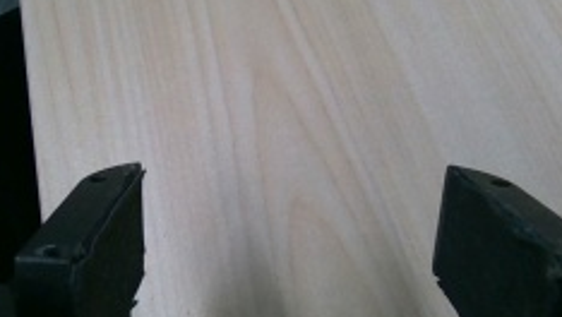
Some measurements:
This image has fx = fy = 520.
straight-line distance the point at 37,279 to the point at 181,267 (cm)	6.9
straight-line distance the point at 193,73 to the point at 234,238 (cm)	5.2
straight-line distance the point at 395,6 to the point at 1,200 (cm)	21.8
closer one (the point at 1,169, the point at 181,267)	point at 181,267
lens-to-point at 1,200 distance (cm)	26.1
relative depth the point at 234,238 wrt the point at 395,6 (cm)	-2.1
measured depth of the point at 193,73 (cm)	15.3
